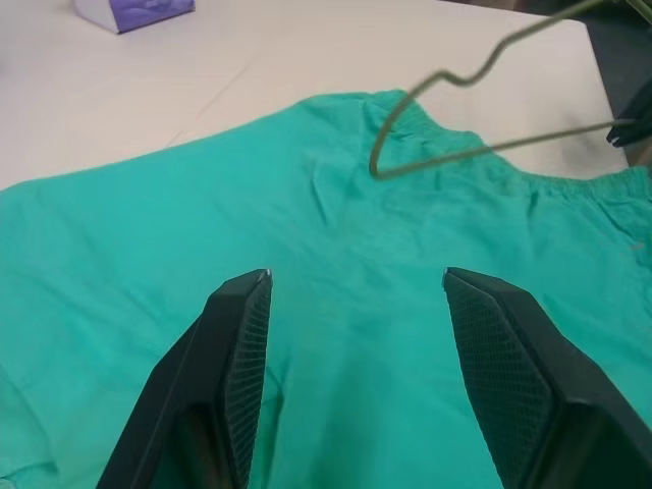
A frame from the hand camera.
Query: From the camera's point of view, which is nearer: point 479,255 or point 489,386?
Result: point 489,386
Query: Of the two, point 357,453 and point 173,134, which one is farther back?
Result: point 173,134
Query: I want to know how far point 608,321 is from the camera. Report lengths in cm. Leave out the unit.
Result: 23.4
